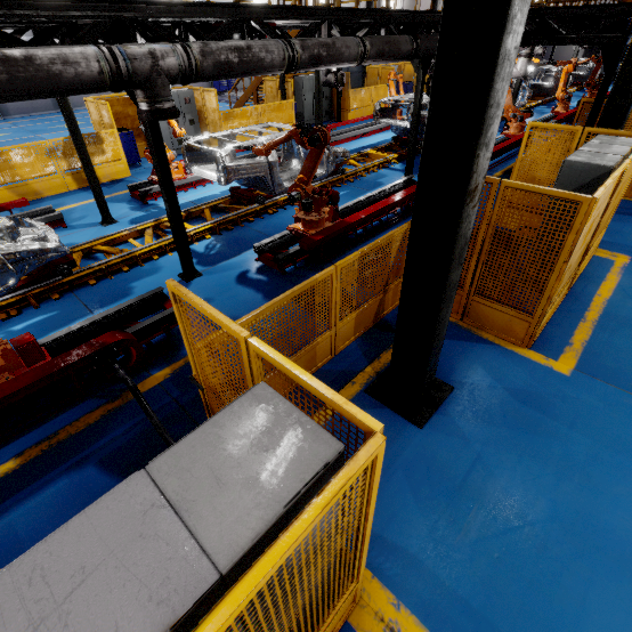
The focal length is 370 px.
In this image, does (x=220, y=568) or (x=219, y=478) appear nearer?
(x=220, y=568)

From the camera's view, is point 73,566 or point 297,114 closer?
point 73,566

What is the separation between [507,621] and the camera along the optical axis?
2969mm

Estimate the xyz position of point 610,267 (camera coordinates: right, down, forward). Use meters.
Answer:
(5.71, -0.95, 7.13)

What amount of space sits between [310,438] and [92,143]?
1325 centimetres

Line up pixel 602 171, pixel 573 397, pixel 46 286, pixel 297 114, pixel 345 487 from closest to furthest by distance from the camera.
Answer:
pixel 345 487, pixel 573 397, pixel 602 171, pixel 46 286, pixel 297 114

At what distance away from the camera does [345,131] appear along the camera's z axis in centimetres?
1597

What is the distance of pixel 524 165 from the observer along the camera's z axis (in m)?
8.42

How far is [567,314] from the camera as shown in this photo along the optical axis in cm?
601

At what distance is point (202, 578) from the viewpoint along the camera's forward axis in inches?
51.9

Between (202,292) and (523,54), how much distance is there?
15.1m

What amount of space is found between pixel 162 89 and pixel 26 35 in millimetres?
26853

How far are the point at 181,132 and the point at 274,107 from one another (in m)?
8.06

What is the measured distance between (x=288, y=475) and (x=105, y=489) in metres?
3.22

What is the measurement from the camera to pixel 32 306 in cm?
642

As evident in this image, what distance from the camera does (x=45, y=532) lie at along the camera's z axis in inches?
138

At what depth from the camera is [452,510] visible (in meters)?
3.63

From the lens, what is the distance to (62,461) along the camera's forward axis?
4078 millimetres

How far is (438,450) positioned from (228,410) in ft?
10.0

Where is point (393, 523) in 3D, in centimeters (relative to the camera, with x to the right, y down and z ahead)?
(73, 196, 354)

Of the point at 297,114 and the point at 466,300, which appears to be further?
the point at 297,114

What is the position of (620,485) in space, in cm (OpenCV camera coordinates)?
(308, 172, 380)

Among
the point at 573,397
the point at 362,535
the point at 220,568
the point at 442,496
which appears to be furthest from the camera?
the point at 573,397
